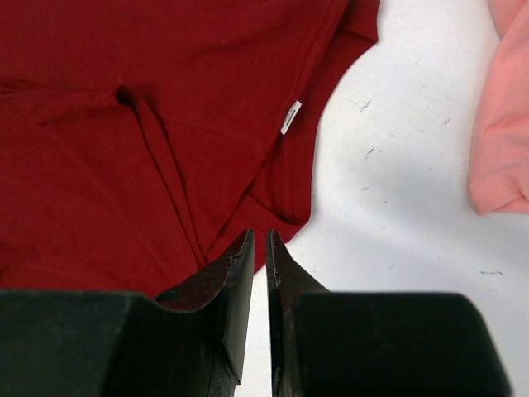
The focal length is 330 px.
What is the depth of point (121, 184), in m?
0.28
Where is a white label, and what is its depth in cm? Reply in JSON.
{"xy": [290, 117], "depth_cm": 23.9}
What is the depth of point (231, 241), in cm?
12.6
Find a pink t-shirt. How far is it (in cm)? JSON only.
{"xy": [504, 107], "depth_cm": 22.8}
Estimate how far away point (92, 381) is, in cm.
3.3
